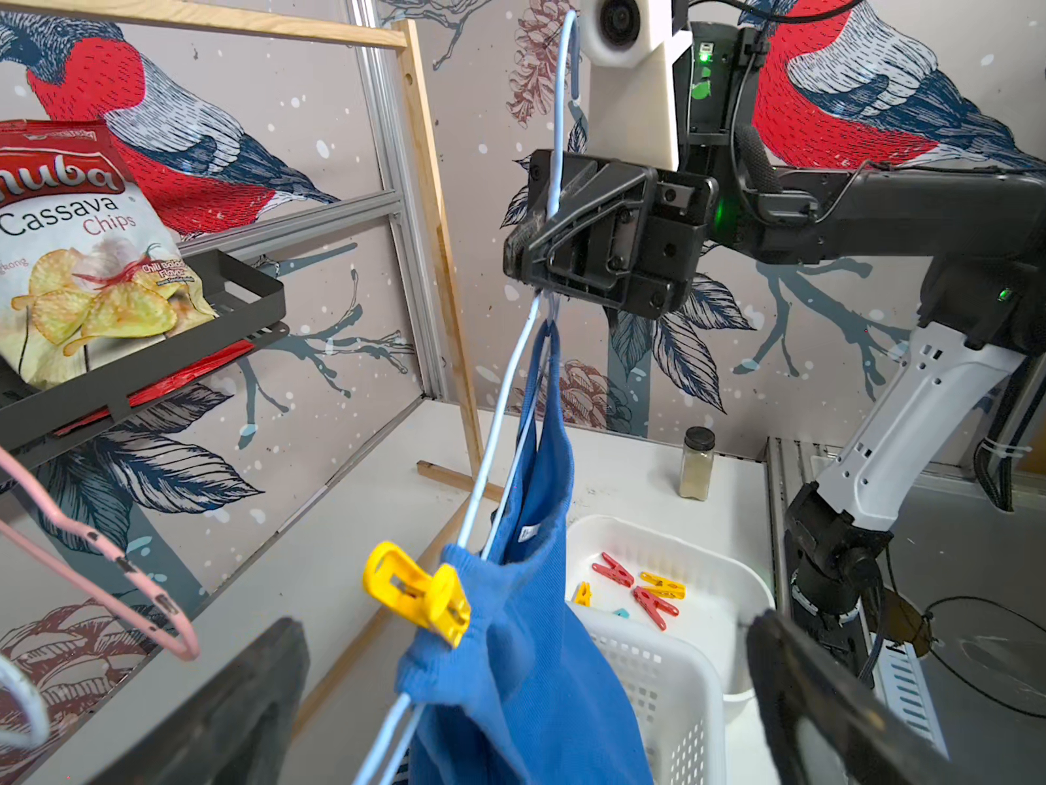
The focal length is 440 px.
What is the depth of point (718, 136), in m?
0.274
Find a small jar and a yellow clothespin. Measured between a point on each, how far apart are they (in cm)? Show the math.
Small jar: pixel (699, 437), depth: about 66.7 cm
Yellow clothespin: pixel (673, 590), depth: about 56.0 cm
Difference across the image: about 18.7 cm
Depth difference = 66.7 - 56.0 = 10.7 cm
Total distance = sqrt(difference across the image^2 + depth difference^2) = sqrt(18.7^2 + 10.7^2) = 21.5 cm
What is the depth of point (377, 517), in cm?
72.5
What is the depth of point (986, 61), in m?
0.505
